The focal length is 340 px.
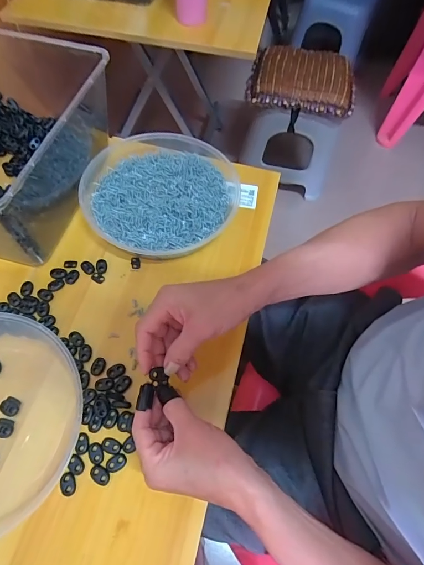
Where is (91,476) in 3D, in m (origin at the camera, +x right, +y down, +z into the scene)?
(-0.127, 0.204, 0.338)

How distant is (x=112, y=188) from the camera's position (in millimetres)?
520

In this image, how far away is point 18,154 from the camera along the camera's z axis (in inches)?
21.86

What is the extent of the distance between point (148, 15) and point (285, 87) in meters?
0.405

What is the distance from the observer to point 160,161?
0.561 metres

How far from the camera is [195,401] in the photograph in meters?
0.480

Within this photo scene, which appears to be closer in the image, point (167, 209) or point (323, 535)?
point (323, 535)

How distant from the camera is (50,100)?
3.356 feet

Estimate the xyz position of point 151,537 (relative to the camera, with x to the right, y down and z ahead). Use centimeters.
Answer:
(-6.0, 25.3, 31.9)

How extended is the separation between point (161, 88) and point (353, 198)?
0.761 meters

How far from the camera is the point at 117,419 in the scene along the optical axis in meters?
0.370

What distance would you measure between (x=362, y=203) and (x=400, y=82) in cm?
55.9

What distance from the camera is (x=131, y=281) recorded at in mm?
463

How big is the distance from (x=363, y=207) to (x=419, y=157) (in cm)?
29.6

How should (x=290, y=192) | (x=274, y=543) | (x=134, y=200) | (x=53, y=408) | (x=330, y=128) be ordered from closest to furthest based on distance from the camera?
1. (x=274, y=543)
2. (x=53, y=408)
3. (x=134, y=200)
4. (x=330, y=128)
5. (x=290, y=192)

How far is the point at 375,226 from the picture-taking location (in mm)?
389

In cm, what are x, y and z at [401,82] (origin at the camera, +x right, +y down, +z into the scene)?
(75.6, -79.6, 145.5)

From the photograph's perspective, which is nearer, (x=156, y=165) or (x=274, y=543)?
(x=274, y=543)

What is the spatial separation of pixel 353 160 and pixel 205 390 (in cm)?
106.5

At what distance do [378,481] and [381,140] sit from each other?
55.95 inches

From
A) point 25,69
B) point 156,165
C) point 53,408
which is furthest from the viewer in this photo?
point 25,69

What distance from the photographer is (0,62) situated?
2.891 feet

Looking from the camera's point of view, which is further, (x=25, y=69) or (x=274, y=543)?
(x=25, y=69)
